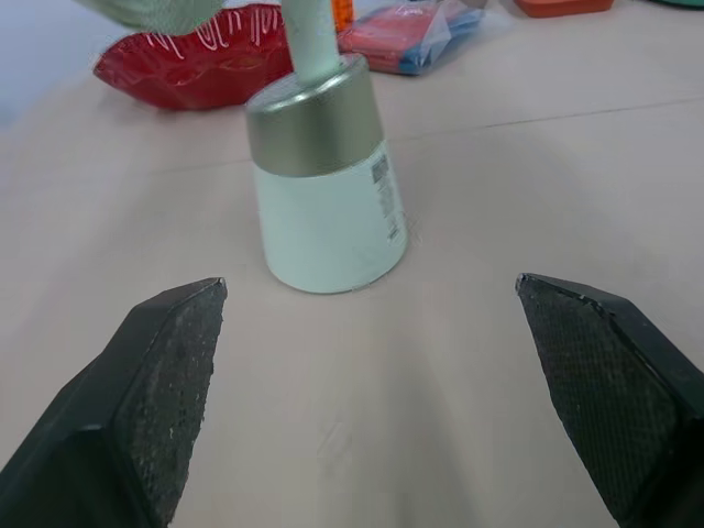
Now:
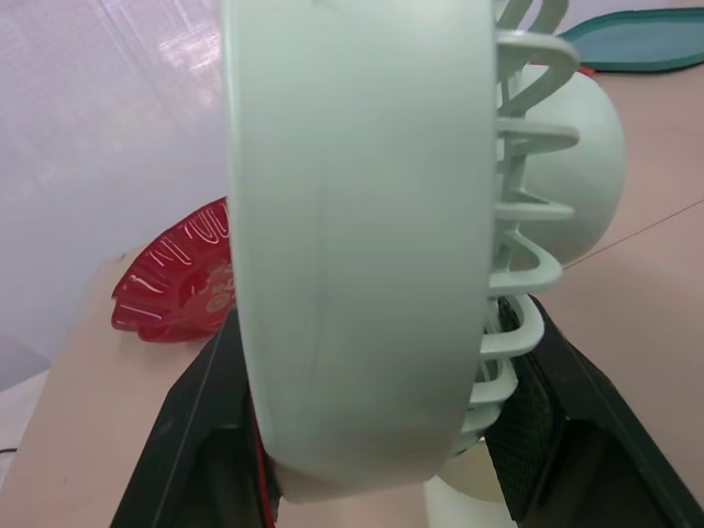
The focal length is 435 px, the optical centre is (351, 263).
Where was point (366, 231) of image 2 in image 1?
out of view
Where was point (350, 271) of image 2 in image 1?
out of view
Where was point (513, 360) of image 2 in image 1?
out of view
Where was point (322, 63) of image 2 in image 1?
out of view
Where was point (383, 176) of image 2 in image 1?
out of view
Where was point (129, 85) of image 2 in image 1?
out of view
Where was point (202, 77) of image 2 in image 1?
out of view
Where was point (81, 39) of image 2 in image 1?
out of view
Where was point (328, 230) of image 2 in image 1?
out of view
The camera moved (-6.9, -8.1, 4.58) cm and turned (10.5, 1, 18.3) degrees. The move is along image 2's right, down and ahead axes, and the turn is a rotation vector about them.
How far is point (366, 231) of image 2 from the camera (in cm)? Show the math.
In image 1: out of view, so can't triangulate
Depth: about 5.7 cm
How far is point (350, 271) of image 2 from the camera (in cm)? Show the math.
In image 1: out of view, so can't triangulate
Depth: about 5.8 cm
